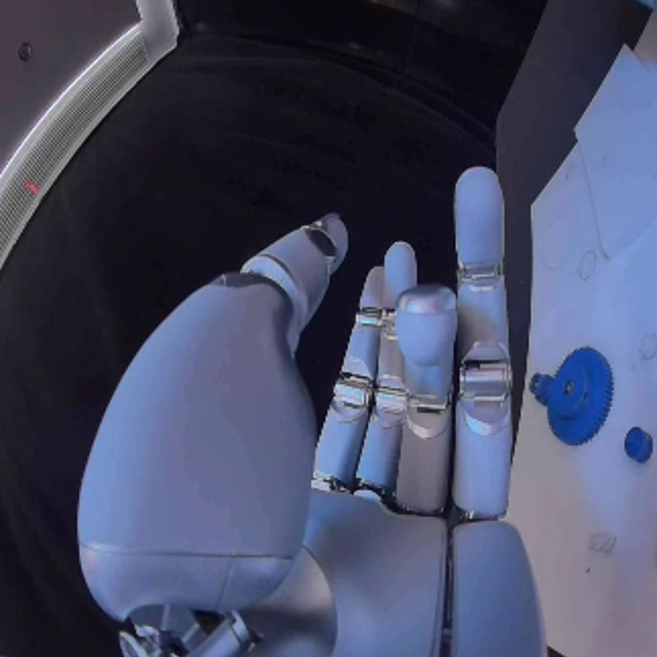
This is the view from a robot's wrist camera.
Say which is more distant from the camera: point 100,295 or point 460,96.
Point 460,96
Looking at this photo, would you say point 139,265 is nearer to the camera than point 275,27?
Yes
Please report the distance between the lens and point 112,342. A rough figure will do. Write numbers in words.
Five hundred ninety-five millimetres
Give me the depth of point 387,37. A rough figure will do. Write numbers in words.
Eight hundred eighty-four millimetres
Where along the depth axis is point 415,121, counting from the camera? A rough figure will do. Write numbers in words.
Eight hundred fifty-nine millimetres
